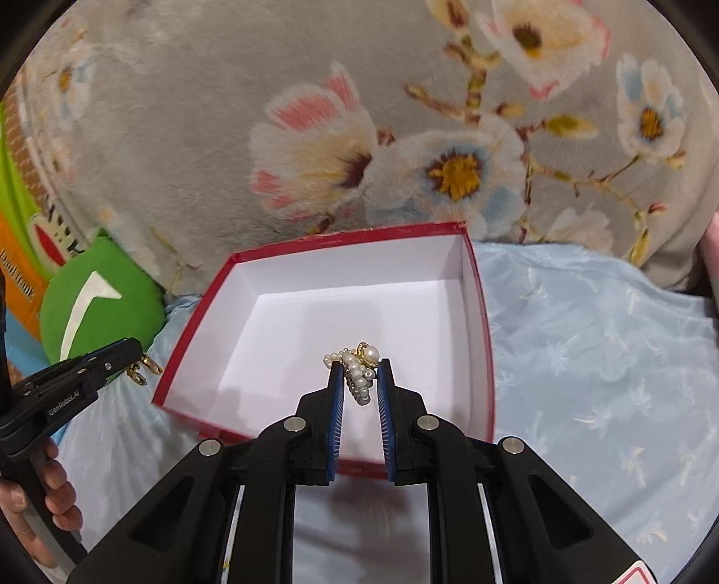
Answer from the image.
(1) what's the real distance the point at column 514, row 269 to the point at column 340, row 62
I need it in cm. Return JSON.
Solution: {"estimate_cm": 31.6}
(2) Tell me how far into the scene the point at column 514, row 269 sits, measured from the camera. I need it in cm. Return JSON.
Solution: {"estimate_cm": 31.7}
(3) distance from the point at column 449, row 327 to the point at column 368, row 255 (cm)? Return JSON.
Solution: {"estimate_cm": 13.3}
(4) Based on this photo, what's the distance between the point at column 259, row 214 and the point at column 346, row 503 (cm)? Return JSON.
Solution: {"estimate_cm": 37.8}
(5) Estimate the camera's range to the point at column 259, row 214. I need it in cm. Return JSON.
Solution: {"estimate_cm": 37.4}
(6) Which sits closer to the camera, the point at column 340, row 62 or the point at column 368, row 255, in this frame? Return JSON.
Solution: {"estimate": "point at column 340, row 62"}
